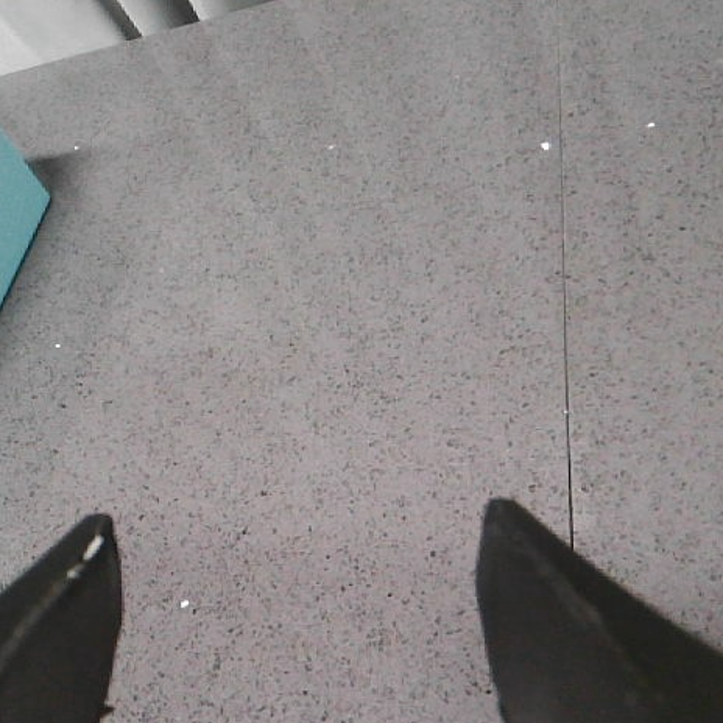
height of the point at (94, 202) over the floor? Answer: 0.0 cm
